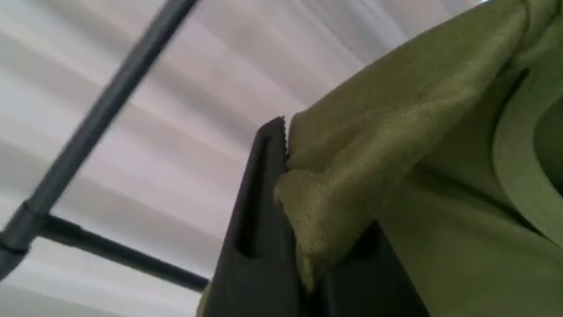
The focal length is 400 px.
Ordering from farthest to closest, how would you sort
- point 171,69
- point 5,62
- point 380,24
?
1. point 380,24
2. point 171,69
3. point 5,62

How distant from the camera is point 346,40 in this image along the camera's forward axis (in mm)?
1215

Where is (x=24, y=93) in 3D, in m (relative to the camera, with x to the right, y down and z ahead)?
(-0.565, -0.143, 0.829)

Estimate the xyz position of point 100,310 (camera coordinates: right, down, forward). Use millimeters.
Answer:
(-564, 473, 1218)

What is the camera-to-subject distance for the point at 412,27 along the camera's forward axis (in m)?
1.301

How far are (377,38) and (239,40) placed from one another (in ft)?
1.487

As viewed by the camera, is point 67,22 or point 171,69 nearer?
point 67,22

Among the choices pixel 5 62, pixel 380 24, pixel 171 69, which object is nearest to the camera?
pixel 5 62

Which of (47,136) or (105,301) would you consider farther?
(105,301)

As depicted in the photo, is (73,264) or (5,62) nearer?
(5,62)

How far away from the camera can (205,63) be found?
3.461 ft

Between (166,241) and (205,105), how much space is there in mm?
449

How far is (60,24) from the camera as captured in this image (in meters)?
0.802

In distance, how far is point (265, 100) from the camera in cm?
119.7

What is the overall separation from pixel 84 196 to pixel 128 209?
0.448 ft

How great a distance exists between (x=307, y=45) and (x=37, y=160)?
787mm

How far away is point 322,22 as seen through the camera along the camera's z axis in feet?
3.784

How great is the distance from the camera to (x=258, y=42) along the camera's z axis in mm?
1098

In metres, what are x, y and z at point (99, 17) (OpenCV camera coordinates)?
(-0.401, -0.309, 0.838)

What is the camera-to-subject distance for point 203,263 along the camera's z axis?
1.332m

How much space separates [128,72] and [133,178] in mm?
788

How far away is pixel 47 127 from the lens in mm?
890

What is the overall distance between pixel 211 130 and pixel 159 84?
208 millimetres
